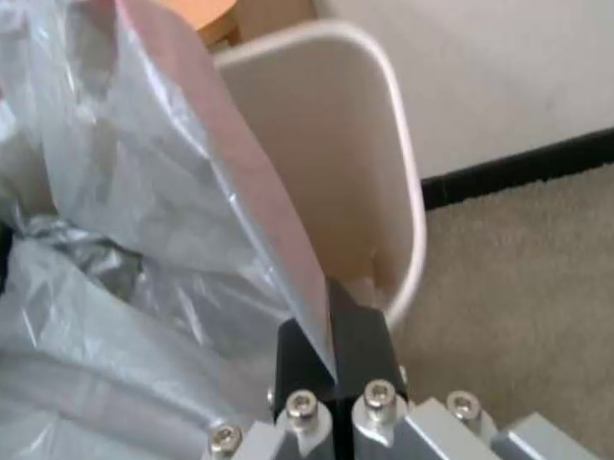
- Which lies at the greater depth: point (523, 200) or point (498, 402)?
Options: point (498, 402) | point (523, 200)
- point (523, 200)
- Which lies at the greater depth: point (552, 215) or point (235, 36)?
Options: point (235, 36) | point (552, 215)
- point (552, 215)
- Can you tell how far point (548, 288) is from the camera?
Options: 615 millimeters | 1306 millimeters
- 615 millimeters
